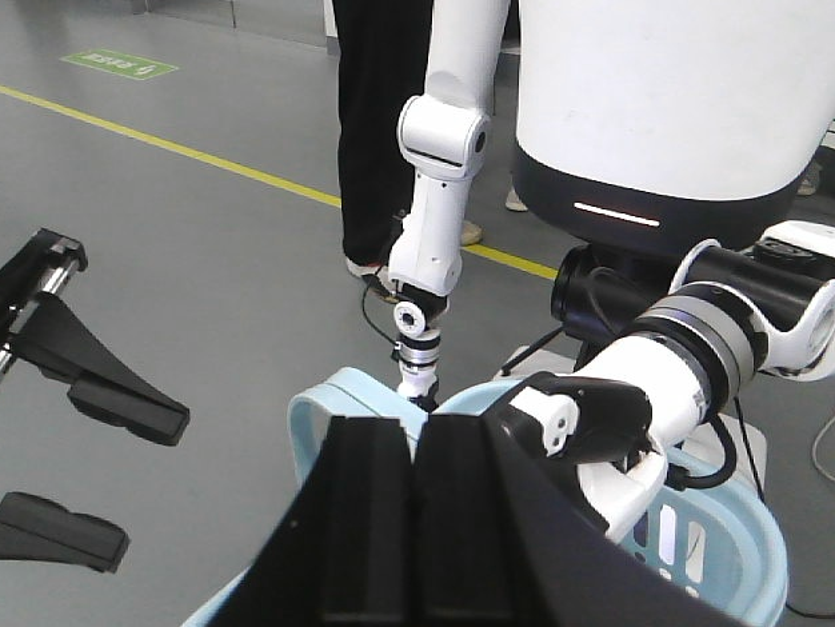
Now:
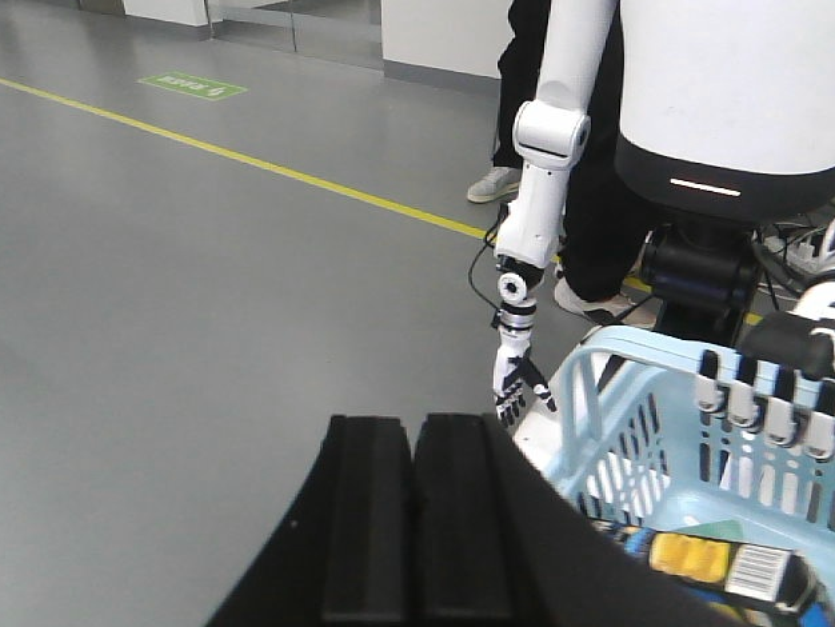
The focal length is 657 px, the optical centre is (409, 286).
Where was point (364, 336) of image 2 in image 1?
[281, 349]
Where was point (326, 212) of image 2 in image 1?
[252, 206]
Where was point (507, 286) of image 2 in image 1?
[403, 316]
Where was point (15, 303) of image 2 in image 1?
out of view
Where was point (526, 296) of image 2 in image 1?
[426, 328]
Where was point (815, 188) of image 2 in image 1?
[751, 217]
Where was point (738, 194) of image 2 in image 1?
[656, 223]
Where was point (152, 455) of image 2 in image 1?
hidden
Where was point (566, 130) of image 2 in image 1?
[459, 133]
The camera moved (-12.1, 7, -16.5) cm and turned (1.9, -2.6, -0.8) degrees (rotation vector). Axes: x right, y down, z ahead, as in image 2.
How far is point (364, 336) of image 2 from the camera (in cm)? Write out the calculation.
Same point in image 1: (281, 349)
Lens distortion: small
Corrected for the turn = (281, 349) rotated by (-1.9, 2.6, 0.8) degrees = (310, 369)
Shift in x = 310 - 364 = -54 px
Pixels from centre = 310 - 409 = -99 px
Depth = (focal length * move right - pixels from centre * move ahead) / shift = (657 * (-12.1) - (-99) * (-16.5)) / (-54) = (-7949.7 - 1633.5) / (-54) = -9583.2 / (-54) = 177.5 cm
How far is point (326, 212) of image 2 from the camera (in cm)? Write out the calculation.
Same point in image 1: (252, 206)
Lens distortion: small
Corrected for the turn = (252, 206) rotated by (-1.9, 2.6, 0.8) degrees = (285, 227)
Shift in x = 285 - 326 = -41 px
Pixels from centre = 285 - 409 = -124 px
Depth = (focal length * move right - pixels from centre * move ahead) / shift = (657 * (-12.1) - (-124) * (-16.5)) / (-41) = (-7949.7 - 2046) / (-41) = -9995.7 / (-41) = 243.8 cm
